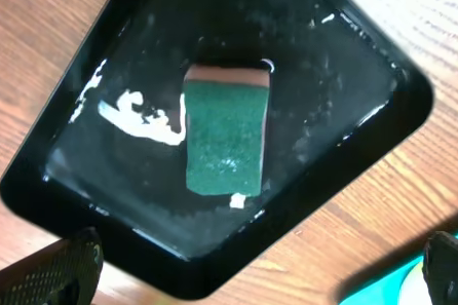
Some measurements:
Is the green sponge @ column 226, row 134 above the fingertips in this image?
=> Yes.
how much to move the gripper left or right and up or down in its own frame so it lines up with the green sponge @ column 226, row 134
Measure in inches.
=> You'd move 0.9in to the left and 1.2in down.
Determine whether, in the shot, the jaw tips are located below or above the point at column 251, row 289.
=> In the shot, the jaw tips are above the point at column 251, row 289.
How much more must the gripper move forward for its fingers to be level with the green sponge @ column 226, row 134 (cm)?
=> The green sponge @ column 226, row 134 is 12.9cm ahead.
